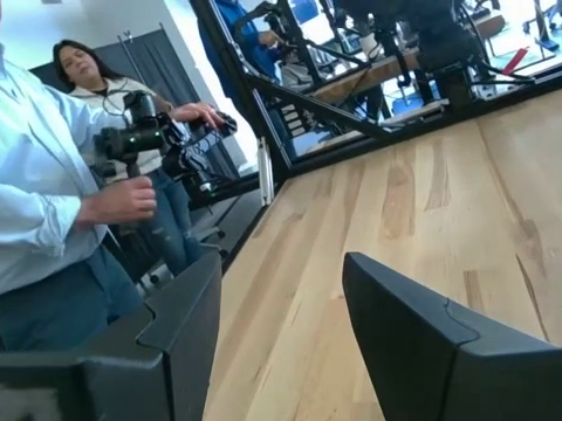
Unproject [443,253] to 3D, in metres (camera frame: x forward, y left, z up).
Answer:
(0.396, -0.162, -0.043)

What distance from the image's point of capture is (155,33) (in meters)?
3.311

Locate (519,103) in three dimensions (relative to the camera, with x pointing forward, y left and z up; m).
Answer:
(0.646, -0.387, 0.174)

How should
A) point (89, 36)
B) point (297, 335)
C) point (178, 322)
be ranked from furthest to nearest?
point (89, 36), point (297, 335), point (178, 322)

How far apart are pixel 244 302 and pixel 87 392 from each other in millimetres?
455

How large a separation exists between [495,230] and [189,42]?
3.578 meters

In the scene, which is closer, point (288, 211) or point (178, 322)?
point (178, 322)

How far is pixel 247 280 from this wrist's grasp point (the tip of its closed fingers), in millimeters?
427

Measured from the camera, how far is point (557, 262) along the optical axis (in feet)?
1.058

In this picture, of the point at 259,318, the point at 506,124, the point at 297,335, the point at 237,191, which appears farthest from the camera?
the point at 237,191

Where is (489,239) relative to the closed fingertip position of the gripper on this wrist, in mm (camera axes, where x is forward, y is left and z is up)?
(272, -199, -10)

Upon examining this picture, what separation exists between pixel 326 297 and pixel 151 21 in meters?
3.659

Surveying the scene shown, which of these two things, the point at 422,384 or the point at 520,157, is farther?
the point at 520,157

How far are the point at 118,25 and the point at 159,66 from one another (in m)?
0.504

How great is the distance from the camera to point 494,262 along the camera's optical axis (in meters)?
0.353

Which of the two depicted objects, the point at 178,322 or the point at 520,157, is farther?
the point at 520,157

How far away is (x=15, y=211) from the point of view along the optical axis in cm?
52.9

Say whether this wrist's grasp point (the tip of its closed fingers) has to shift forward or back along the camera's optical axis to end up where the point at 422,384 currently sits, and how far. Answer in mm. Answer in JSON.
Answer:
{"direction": "back", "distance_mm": 38}

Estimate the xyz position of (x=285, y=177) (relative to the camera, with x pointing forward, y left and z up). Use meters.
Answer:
(0.848, -0.007, 0.073)

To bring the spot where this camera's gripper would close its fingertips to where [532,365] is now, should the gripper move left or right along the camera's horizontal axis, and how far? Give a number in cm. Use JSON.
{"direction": "right", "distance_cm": 2.8}

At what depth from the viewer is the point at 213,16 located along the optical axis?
29.11 inches

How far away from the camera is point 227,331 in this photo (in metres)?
0.437

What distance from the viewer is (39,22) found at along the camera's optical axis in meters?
2.764

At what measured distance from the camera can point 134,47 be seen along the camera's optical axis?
10.263 feet

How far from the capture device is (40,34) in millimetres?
2760

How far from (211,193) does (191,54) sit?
9.600 ft

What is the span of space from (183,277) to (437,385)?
5.5cm
